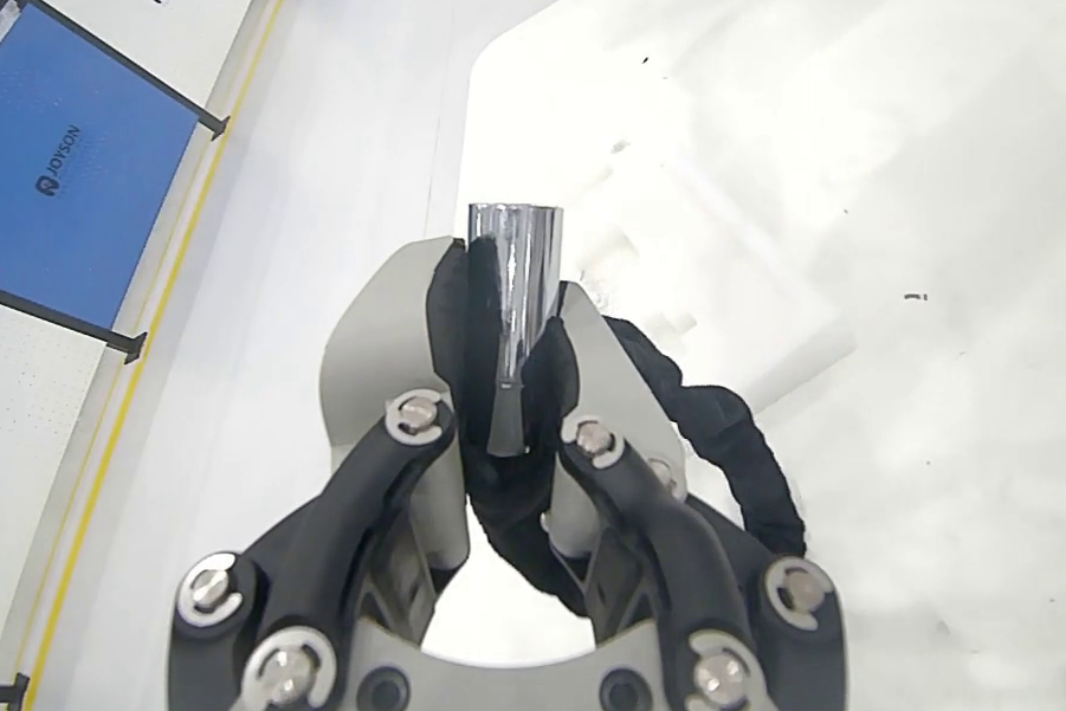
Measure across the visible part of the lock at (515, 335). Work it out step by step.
Actual size ≈ 4.8 cm
Opposite edges: (515, 205), (515, 456)
Size in the image = 456 − 205 = 251 px
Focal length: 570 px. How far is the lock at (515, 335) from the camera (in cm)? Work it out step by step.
Distance from the camera = focal length × actual size / size in the image = 570 × 4.8 / 251 = 10.9 cm
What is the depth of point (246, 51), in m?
3.778
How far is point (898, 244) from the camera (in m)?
0.358
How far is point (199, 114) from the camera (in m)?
3.312
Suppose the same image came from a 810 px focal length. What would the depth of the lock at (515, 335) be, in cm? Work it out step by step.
Distance from the camera = focal length × actual size / size in the image = 810 × 4.8 / 251 = 15.5 cm
